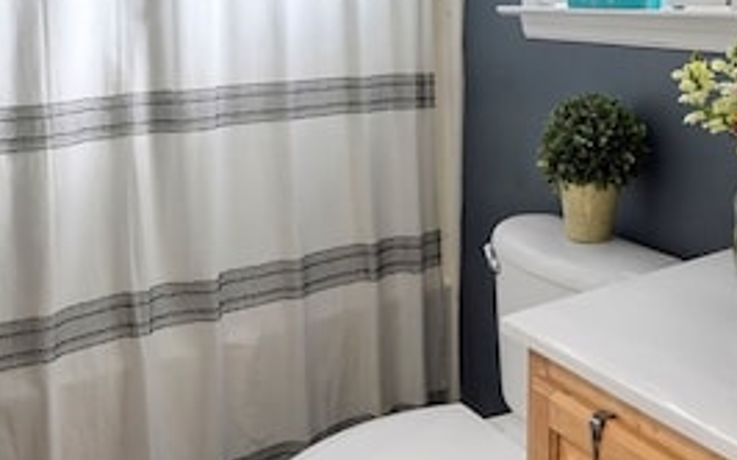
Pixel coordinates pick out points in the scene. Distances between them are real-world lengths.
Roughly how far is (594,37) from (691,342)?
90cm

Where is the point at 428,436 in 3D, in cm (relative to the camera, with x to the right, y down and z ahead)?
(11, 35, 166)

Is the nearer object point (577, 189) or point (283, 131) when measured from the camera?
point (577, 189)

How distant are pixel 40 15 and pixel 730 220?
1.28 m

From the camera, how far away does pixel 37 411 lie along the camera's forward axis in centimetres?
193

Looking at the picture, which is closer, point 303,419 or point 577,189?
point 577,189

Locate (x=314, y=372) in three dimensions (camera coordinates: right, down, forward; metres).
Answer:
(-0.11, 0.32, 2.24)

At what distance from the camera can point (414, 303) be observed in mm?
2303

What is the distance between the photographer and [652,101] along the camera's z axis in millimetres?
1720

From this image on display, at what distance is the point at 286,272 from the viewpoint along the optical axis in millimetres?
2140

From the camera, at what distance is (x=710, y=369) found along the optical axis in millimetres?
985

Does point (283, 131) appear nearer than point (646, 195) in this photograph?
No

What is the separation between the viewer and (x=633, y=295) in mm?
1223

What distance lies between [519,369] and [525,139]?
56 cm

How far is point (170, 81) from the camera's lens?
1.95 meters

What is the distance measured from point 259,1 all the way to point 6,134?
0.55m

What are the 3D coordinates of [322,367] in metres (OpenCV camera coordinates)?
(-0.10, 0.31, 2.25)

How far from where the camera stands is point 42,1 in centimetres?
181

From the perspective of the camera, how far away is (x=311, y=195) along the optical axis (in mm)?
2161

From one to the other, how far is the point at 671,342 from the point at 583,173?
0.67 metres

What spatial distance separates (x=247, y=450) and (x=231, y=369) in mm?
189
